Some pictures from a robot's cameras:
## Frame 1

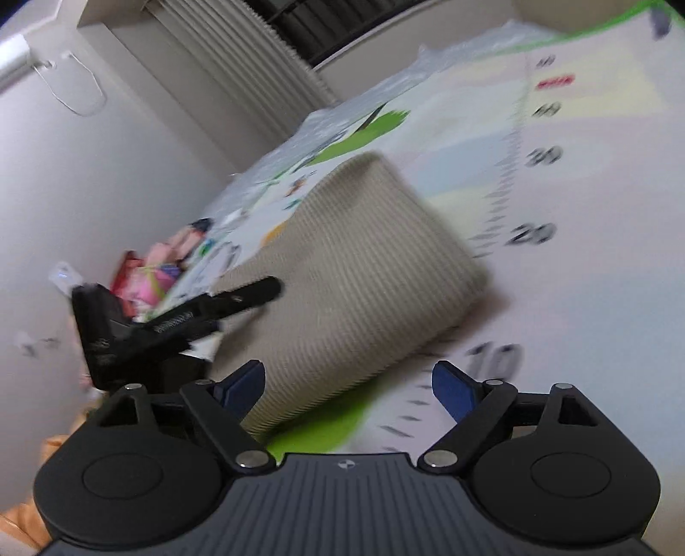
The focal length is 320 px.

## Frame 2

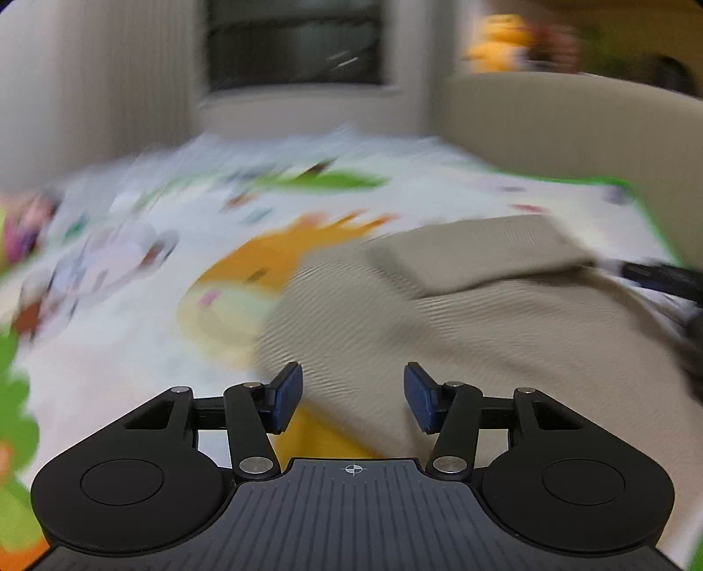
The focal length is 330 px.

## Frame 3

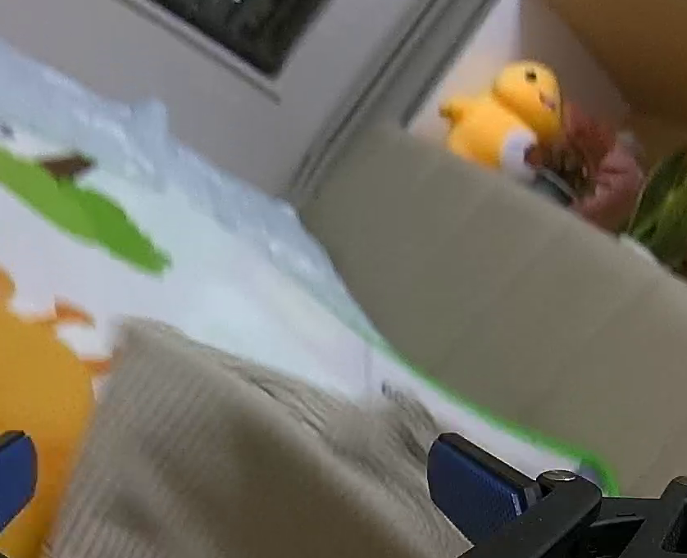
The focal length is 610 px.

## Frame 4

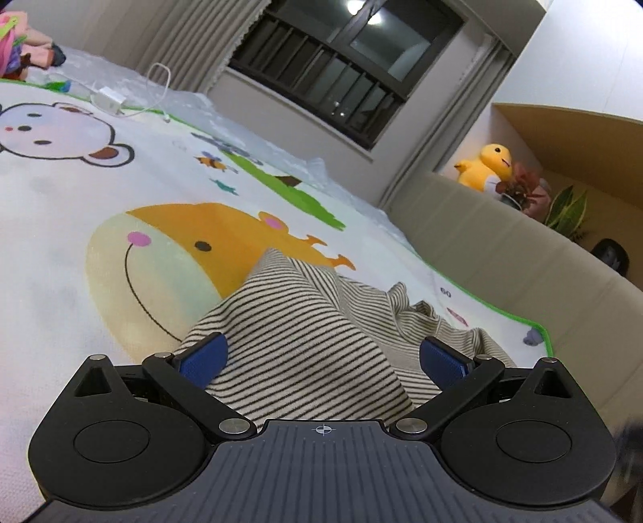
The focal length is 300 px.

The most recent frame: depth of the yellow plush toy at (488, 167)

That's 119.8 centimeters.

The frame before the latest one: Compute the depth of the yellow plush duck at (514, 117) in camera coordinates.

132.9 centimeters or so.

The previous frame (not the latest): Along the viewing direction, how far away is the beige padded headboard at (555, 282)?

That's 78.9 centimeters.

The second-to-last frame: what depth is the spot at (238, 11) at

Around 211.9 centimeters.

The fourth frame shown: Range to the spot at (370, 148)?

About 211.3 centimeters.

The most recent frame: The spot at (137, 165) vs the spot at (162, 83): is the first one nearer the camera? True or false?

true

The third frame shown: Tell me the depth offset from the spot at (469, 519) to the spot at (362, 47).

By about 204.0 centimeters.

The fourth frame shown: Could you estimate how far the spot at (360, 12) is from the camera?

The camera is 166.5 centimeters from the spot at (360, 12).

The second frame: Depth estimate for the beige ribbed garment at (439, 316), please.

Around 22.6 centimeters.

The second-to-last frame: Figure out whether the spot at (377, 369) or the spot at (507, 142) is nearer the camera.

The spot at (377, 369) sits closer.

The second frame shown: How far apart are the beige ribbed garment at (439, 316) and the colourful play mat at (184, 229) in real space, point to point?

It's about 36.6 centimeters.

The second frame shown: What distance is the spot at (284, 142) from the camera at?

About 110.8 centimeters from the camera.

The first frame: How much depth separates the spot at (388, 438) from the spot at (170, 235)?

It's 146.7 centimeters deeper.

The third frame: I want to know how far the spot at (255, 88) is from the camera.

I'd estimate 211.5 centimeters.

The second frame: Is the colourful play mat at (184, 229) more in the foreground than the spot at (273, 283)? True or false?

false

